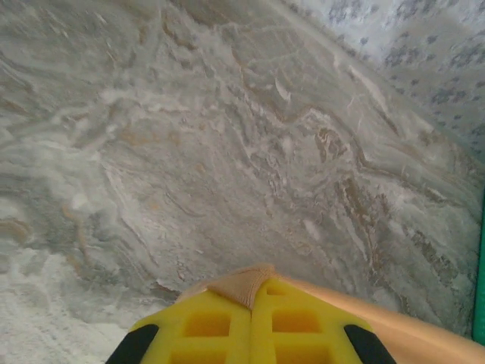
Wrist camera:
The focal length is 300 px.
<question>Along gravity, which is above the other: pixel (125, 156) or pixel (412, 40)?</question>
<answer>pixel (412, 40)</answer>
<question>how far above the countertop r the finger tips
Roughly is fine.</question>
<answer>0.22 m</answer>
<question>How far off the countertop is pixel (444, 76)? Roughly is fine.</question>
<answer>0.05 m</answer>
